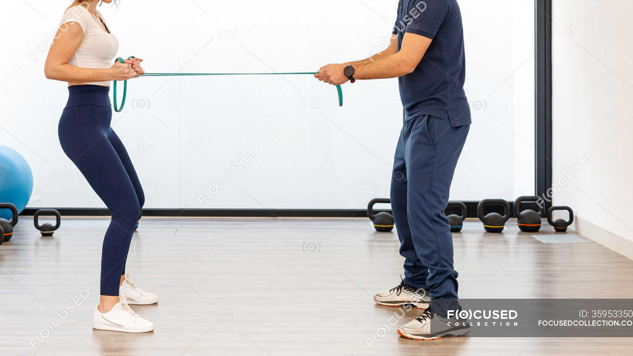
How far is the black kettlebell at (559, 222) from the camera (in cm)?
444.9
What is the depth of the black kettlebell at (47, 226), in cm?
432.4
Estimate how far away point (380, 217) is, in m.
4.477
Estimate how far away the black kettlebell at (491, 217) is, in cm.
444.9
